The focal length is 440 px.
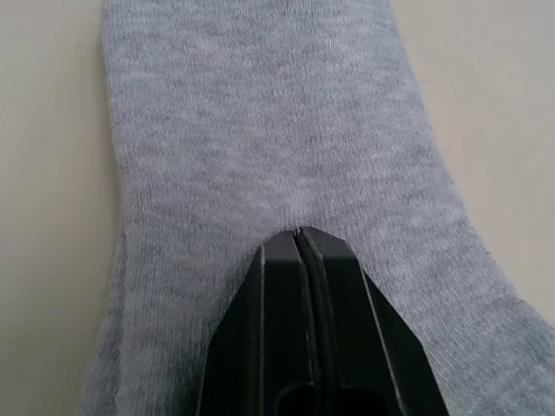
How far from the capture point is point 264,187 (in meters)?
0.100

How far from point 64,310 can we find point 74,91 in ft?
0.181

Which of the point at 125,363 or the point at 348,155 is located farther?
the point at 348,155

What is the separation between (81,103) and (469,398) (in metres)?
0.104

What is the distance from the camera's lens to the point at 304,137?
0.354 ft

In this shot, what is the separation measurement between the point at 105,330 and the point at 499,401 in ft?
0.235

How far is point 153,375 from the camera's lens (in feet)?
0.235

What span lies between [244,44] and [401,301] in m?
0.077

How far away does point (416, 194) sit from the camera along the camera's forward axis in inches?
4.10

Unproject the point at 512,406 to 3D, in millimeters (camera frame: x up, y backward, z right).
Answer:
(-35, -76, 42)

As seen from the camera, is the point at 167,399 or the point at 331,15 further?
the point at 331,15

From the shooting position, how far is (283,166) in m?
0.103

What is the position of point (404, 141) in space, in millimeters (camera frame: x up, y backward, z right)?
(17, -111, 32)

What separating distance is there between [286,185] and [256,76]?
32mm

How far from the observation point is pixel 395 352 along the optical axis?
6.1 centimetres

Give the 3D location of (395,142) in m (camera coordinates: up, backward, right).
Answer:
(0.016, -0.111, 0.029)

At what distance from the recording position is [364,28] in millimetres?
124

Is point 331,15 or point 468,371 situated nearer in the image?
point 468,371

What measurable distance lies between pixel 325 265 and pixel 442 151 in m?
0.053

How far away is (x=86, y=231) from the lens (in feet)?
0.295

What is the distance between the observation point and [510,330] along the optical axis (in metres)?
0.087
